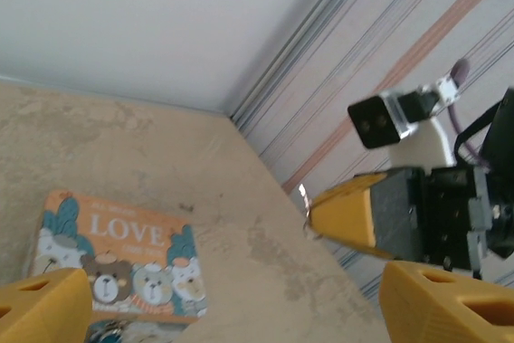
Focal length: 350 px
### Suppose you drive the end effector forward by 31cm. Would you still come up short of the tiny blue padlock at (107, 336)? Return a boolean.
False

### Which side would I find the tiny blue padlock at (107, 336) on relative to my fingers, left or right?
Left.

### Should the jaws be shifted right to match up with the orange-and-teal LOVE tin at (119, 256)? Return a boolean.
False

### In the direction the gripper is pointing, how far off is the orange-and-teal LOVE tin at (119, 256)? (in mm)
~203mm.

